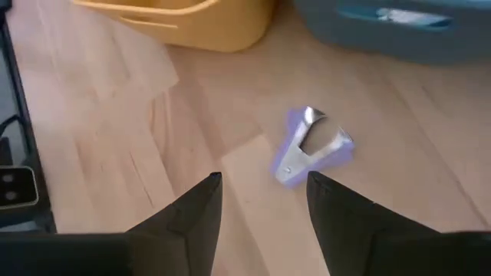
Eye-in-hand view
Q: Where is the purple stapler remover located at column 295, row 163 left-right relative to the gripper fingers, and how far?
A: Maybe 24 mm to the right.
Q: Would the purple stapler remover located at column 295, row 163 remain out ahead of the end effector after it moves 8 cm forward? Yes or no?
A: No.
